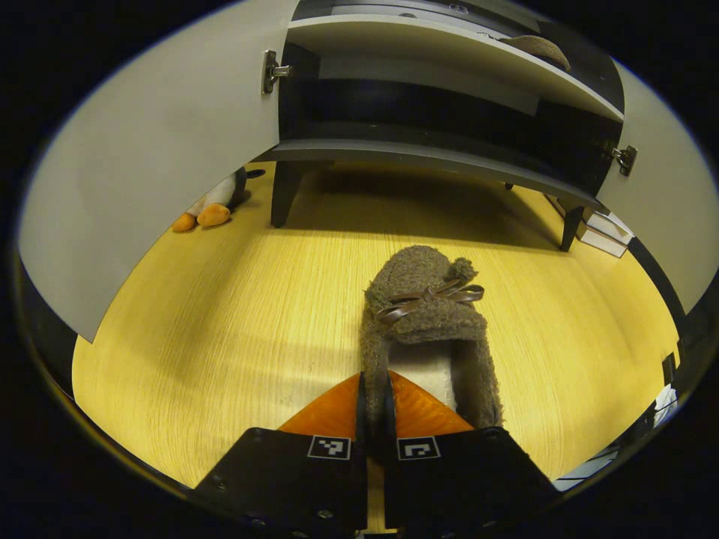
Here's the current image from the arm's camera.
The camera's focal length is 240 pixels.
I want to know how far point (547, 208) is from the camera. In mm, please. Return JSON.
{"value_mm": 417}
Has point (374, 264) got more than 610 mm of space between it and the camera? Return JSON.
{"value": false}
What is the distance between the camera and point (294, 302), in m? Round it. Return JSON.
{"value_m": 0.21}
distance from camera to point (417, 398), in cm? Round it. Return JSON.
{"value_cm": 11}
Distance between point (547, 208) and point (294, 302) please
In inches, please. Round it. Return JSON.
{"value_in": 22}
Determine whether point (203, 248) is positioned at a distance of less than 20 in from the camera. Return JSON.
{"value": true}
